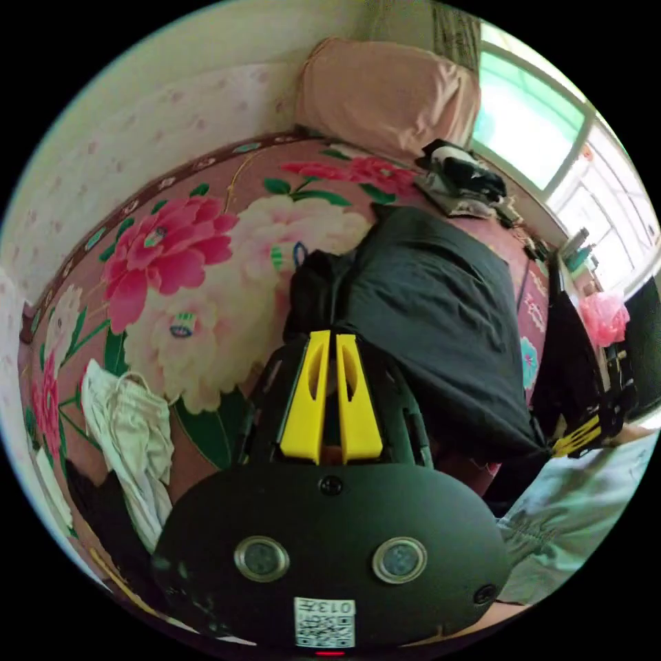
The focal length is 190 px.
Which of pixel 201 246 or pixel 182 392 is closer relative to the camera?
pixel 182 392

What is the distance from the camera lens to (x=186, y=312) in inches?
14.61

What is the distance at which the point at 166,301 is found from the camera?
0.38 meters

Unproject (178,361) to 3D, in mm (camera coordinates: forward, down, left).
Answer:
(329, 51, 322)

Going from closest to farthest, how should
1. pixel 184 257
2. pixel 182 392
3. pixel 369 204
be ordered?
pixel 182 392
pixel 184 257
pixel 369 204

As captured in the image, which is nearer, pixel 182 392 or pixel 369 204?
pixel 182 392

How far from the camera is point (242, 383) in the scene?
329 mm

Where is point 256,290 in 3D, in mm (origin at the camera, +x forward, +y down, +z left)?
(410, -105, 171)

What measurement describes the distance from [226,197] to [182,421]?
0.75 meters

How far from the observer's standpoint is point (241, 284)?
1.350 ft

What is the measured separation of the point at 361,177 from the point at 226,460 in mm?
1078

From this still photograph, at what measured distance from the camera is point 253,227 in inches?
19.43

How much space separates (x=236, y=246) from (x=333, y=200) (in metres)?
0.37

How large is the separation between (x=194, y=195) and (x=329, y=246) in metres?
0.69

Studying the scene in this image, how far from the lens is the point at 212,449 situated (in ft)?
0.90

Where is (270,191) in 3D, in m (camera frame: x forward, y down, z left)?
(0.588, -0.549, 0.232)

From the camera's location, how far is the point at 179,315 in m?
0.37

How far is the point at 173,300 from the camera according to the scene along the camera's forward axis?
1.245 ft

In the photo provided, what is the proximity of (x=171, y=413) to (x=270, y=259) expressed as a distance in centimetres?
41.7

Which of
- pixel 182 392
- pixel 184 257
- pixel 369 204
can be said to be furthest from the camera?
pixel 369 204

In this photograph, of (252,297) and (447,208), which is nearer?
(252,297)

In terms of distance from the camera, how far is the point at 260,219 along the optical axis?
51.1 cm

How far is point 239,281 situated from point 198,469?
41.0cm
